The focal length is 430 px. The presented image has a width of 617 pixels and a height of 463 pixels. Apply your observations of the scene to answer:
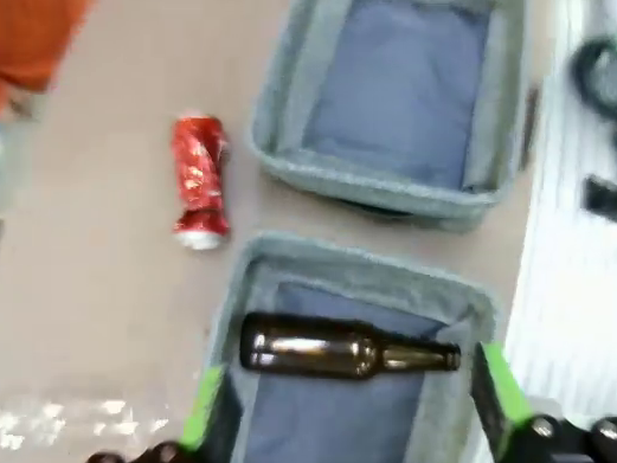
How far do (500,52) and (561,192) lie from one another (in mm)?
249

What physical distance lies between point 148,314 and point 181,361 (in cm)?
6.0

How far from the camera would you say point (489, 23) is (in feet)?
1.411

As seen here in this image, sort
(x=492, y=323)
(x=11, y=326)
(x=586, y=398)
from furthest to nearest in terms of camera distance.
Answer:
(x=586, y=398) > (x=11, y=326) > (x=492, y=323)

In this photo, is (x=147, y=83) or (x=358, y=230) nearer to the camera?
(x=358, y=230)

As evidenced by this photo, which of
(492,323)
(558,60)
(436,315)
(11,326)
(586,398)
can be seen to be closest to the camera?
(492,323)

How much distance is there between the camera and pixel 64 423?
406mm

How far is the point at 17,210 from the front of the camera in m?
0.455

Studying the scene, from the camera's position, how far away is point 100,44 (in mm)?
489

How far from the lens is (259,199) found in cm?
43.0

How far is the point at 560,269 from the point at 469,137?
0.259 metres

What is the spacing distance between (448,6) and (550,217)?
12.47 inches

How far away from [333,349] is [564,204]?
0.416 meters

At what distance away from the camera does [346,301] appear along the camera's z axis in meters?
0.400

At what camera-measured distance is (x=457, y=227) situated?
406 millimetres

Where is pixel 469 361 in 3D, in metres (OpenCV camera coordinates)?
(0.145, 0.118, 0.358)

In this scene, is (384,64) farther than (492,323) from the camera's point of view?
Yes

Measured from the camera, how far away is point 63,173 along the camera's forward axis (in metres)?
0.457

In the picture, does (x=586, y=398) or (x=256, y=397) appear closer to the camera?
(x=256, y=397)

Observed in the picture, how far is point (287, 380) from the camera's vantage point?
0.391 meters

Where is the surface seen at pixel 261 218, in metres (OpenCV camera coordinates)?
(-0.047, -0.013, 0.426)

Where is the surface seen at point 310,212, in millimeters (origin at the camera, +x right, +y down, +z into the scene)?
(2, -19, 424)

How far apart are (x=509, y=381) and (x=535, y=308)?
0.482 meters
